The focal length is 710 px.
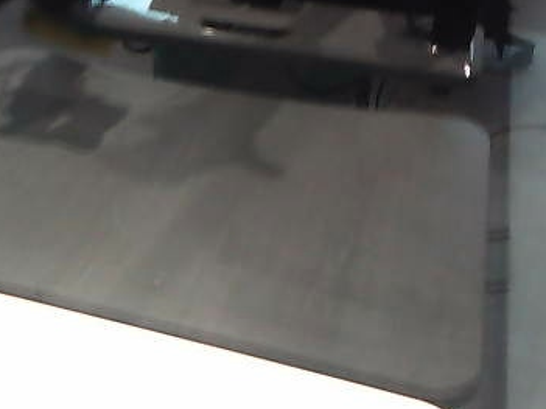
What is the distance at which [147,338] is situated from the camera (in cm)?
63.1

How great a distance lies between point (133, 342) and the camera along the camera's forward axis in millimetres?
624

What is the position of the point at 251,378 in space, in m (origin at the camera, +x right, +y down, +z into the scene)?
(-0.019, 0.149, 0.606)

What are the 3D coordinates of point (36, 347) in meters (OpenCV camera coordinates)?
(-0.209, 0.127, 0.612)

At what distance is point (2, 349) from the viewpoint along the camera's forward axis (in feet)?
1.992

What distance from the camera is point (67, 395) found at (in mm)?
575

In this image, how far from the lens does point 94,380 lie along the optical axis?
0.590 m

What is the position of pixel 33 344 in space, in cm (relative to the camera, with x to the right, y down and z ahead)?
(-21.3, 12.5, 61.5)

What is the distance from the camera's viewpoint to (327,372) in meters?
0.629

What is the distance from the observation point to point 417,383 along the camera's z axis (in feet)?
2.017

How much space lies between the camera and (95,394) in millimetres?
579

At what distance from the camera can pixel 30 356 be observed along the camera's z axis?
1.981ft
